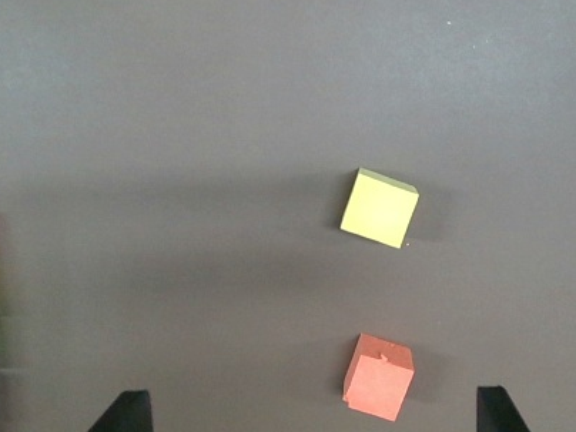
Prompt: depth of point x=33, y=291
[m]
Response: ~0.674 meters.

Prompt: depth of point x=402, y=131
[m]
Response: ~0.575 meters.

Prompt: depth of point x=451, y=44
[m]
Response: ~0.550 meters.

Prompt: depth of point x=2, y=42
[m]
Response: ~0.619 meters.

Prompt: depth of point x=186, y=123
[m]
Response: ~0.608 meters.

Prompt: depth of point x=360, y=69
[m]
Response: ~0.569 meters.

